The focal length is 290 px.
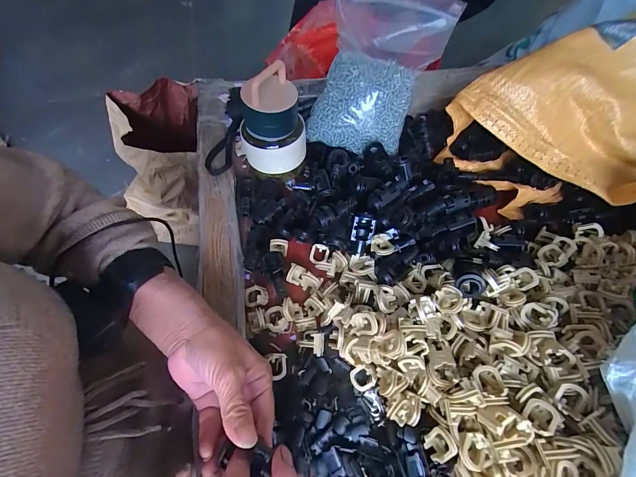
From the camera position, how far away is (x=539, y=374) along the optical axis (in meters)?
0.26

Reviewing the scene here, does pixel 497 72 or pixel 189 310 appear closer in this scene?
pixel 189 310

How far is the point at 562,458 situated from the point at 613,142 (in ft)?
1.13

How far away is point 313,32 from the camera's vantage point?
641 millimetres

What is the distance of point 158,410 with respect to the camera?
11.13 inches

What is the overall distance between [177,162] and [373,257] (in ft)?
1.62

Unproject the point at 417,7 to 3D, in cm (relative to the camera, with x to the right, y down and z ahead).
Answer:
(12.6, -29.3, 36.4)

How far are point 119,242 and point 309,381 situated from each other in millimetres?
220

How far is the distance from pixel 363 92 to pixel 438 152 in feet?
0.48

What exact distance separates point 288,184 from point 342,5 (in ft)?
0.73

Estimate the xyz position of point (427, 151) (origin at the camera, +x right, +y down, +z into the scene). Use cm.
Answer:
(16.0, -12.7, 42.0)

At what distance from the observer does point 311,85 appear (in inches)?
17.37

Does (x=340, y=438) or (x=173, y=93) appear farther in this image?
(x=173, y=93)

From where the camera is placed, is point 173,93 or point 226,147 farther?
point 173,93

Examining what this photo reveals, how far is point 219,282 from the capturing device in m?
0.32

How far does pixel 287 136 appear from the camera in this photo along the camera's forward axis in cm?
32.9

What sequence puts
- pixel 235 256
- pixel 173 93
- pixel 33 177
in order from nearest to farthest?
1. pixel 33 177
2. pixel 235 256
3. pixel 173 93

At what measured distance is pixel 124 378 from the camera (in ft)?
0.86

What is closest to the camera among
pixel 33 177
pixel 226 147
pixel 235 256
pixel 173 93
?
pixel 33 177

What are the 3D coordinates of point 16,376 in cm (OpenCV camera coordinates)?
(-15.9, 7.2, 15.1)

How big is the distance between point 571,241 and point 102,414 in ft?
1.59

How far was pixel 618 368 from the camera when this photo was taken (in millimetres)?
213

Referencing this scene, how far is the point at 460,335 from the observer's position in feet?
0.91
